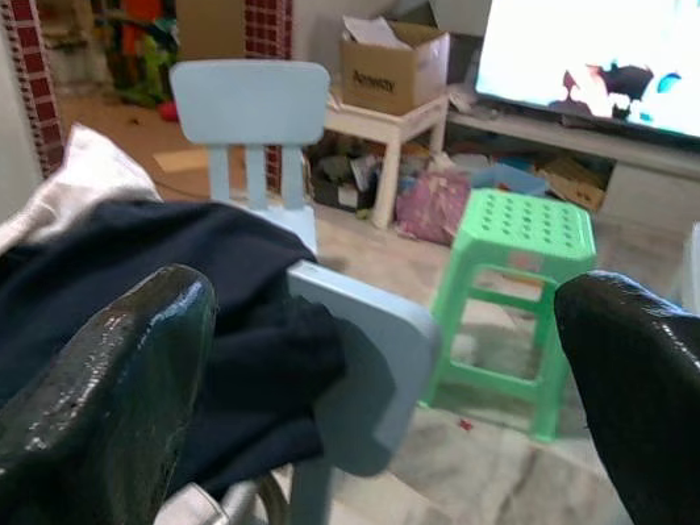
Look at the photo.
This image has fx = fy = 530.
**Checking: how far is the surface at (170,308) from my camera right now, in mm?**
80 millimeters

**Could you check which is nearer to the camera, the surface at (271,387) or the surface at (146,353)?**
the surface at (146,353)

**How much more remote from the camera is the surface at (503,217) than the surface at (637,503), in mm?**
980 millimeters

